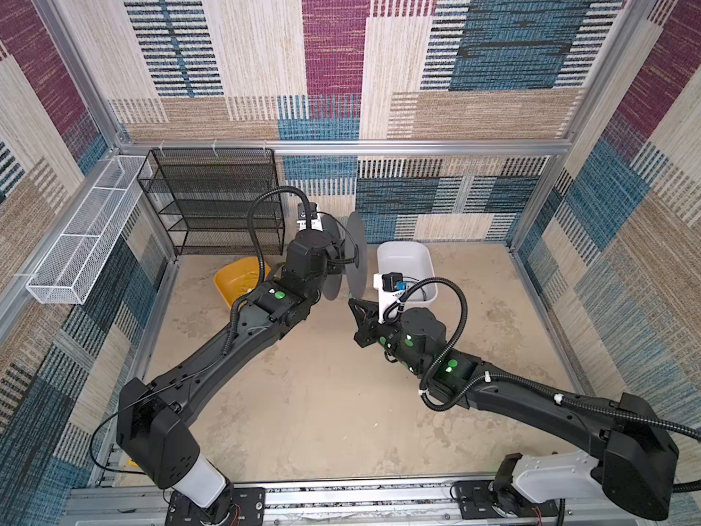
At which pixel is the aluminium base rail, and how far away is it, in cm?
(373, 517), 73.2 cm
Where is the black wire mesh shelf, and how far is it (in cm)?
(208, 202), 112.4 cm
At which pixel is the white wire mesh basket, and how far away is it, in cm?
(70, 271), 71.7 cm
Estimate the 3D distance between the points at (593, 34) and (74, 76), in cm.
116.8
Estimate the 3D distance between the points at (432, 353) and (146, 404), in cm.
41.9
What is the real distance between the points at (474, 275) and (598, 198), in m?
0.384
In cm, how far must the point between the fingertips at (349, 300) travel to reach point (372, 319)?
10.8
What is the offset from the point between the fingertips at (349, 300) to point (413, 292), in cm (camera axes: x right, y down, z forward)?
10.8, -2.1, -11.0
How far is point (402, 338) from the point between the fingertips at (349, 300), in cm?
18.5
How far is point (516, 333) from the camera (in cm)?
101.8
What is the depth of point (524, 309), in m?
1.081
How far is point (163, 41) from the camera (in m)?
0.780
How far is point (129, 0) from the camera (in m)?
0.724
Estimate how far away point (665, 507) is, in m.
0.414
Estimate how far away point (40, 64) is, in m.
0.717
